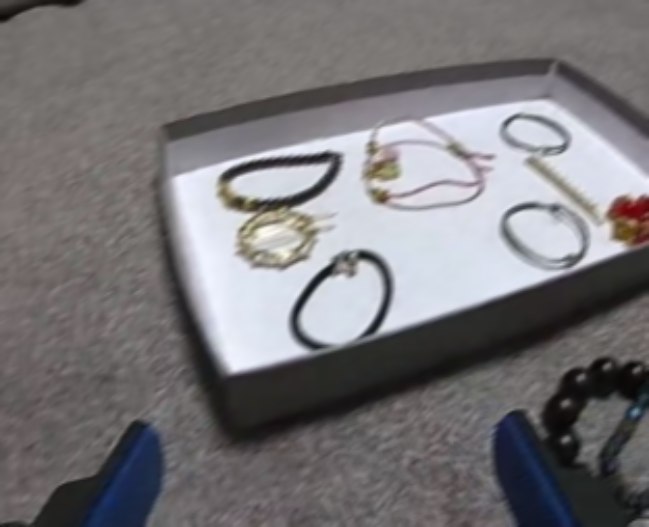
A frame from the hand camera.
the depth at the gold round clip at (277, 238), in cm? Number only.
27.7
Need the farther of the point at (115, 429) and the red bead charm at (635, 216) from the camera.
red bead charm at (635, 216)
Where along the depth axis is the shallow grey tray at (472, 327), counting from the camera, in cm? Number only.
19.8
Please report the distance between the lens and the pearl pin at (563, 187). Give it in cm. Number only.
30.2
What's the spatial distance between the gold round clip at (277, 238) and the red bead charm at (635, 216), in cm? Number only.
20.0
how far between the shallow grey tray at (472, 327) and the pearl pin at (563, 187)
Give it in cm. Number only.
15.1
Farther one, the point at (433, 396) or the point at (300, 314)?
point at (300, 314)
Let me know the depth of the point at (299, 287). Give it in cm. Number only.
25.0
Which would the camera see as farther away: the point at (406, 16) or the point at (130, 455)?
point at (406, 16)
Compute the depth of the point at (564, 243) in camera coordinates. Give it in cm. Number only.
27.0
